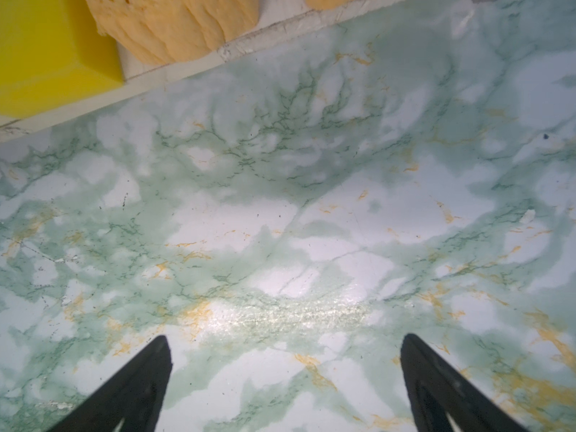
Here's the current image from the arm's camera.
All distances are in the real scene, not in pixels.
### Can you estimate how far pixel (509, 134) is from pixel (177, 237)? A rough figure will do.
258 mm

### Distance of pixel (177, 237) from the lens? A rough figure will do.
206 mm

### Estimate the distance from the camera to pixel (507, 319). A rough figure will do.
179 mm

